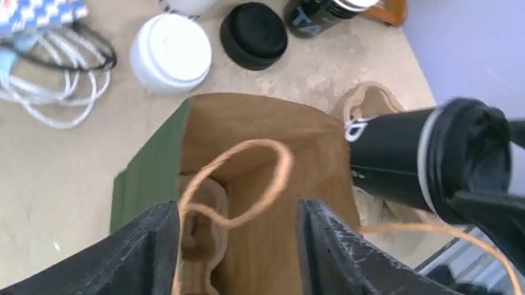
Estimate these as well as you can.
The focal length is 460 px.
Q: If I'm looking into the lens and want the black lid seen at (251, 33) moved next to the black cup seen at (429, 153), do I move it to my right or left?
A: Left
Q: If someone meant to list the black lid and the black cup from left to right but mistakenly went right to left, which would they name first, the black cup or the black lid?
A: The black cup
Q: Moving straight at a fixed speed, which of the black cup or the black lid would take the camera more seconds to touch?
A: The black lid
